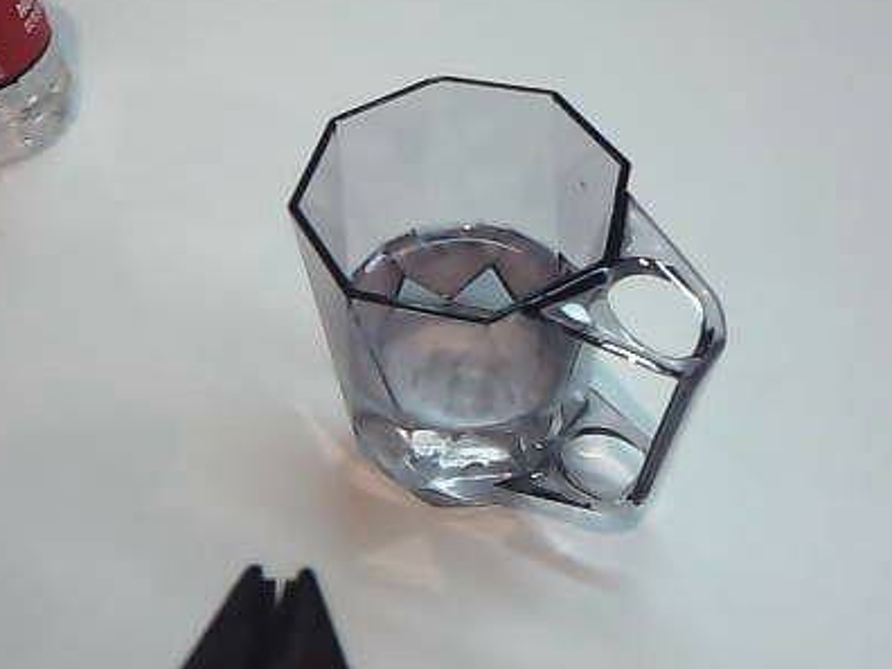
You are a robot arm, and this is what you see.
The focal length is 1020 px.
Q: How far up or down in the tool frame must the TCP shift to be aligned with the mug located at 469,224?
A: Down: 7.4 cm
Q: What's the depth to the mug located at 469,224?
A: 29.3 cm
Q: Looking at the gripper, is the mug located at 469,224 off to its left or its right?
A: Right
